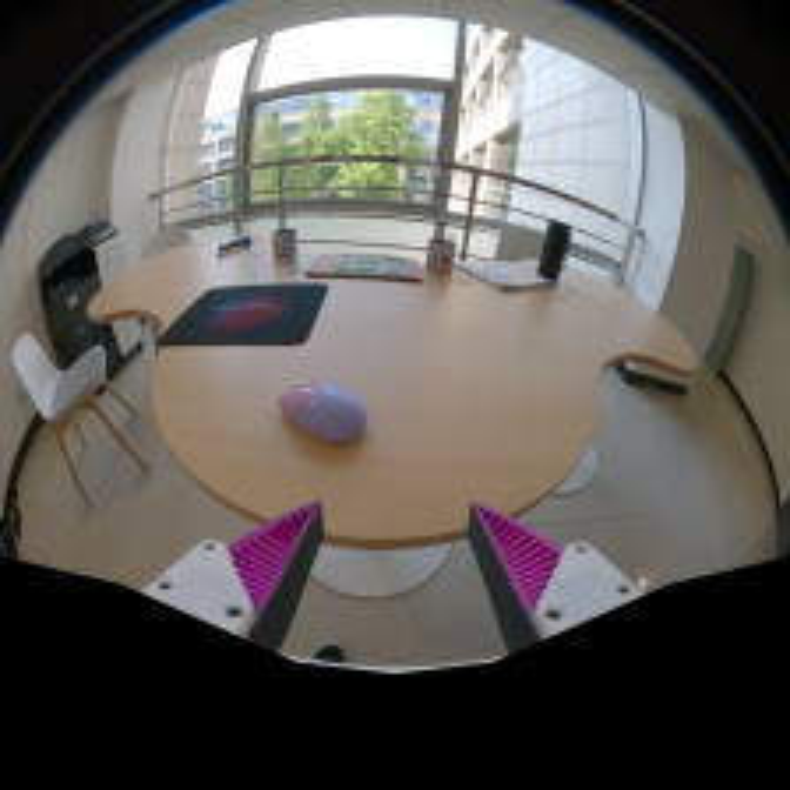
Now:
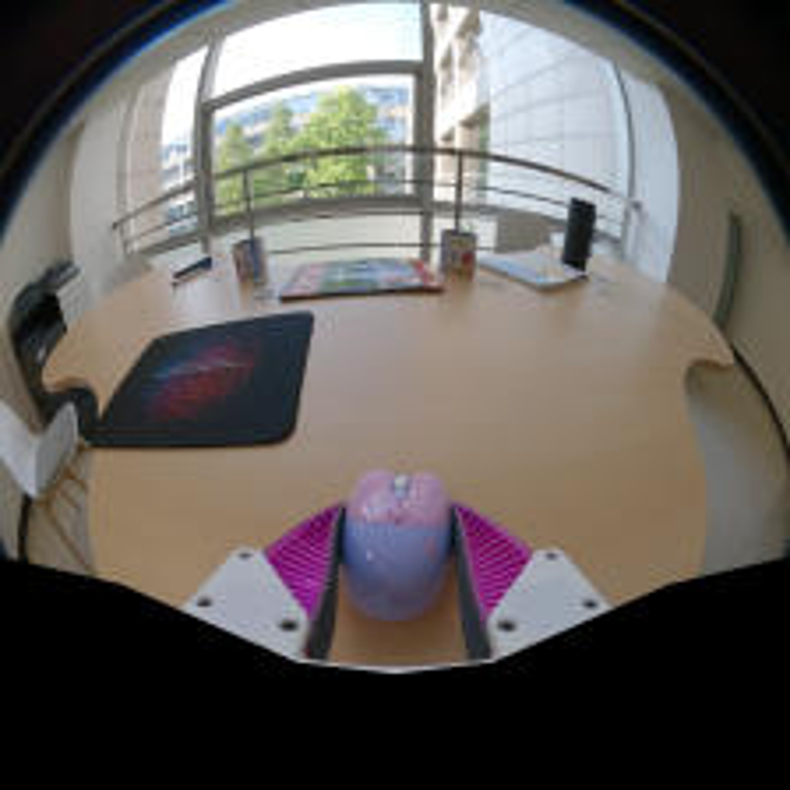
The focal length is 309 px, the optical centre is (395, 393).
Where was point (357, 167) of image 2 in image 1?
[383, 174]
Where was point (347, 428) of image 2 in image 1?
[337, 341]
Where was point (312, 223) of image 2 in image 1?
[336, 220]
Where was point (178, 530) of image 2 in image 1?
[227, 378]
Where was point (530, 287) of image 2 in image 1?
[492, 285]
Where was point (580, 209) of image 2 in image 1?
[555, 229]
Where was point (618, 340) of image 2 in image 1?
[552, 326]
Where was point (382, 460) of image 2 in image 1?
[353, 355]
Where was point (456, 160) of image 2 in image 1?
[471, 177]
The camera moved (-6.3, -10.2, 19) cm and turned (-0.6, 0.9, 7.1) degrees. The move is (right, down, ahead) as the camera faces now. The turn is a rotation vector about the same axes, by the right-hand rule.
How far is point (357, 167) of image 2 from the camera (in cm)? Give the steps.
In image 1: (383, 174)
Lens distortion: too large to triangulate
Depth ≈ 148.1 cm
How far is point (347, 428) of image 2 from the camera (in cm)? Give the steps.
In image 1: (337, 341)
Lens distortion: small
Without the rotation = (337, 341) rotated by (0.6, -0.9, -7.1) degrees = (326, 345)
Disparity in y = 345 − 428 = -83 px
Pixels from centre = 345 − 393 = -48 px
Depth = (focal length × move down − pixels from centre × move ahead) ÷ disparity = (309 × (-10.2) − (-48) × 19) ÷ (-83) = (-3151.8 − (-912)) ÷ (-83) = -2239.8 ÷ (-83) = 27.0 cm
